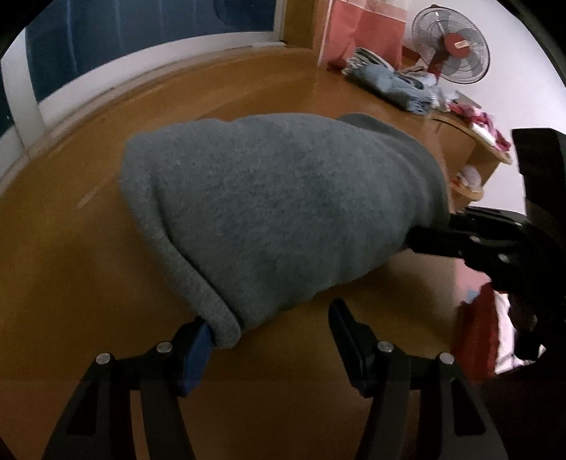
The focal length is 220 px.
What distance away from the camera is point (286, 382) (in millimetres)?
128

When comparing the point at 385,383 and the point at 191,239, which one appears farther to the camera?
the point at 191,239

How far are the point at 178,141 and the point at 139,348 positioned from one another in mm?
144

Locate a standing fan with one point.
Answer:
(450,50)

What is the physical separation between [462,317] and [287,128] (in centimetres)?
24.3

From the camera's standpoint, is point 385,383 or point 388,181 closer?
point 385,383

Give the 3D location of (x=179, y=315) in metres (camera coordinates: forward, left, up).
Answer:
(0.143, 0.076, -0.062)

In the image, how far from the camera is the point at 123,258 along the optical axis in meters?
0.161

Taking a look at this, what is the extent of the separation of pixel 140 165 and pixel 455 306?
29.2 cm

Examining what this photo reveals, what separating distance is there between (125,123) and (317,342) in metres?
0.298

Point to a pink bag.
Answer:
(358, 28)

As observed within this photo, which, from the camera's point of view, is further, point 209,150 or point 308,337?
point 308,337

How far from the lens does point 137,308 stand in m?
0.139

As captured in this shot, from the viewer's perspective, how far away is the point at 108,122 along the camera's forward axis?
16.9cm

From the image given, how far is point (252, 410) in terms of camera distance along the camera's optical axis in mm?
113

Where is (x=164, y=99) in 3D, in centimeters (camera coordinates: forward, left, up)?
(22.7, 15.3, 17.4)

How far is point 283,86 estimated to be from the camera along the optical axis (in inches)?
16.79

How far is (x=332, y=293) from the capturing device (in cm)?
17.1

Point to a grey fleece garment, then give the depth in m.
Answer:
(282, 205), 0.112 m

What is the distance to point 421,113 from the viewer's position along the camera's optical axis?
497mm

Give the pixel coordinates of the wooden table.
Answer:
(65, 249)
